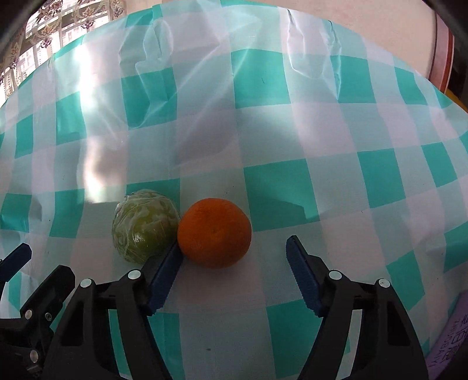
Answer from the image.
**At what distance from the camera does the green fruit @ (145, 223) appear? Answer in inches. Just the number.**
4.0

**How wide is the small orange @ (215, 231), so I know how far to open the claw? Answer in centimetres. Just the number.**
4.2

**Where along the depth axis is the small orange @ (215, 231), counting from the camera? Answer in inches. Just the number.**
3.8

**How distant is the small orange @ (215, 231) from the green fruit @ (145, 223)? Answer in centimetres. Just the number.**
4.5

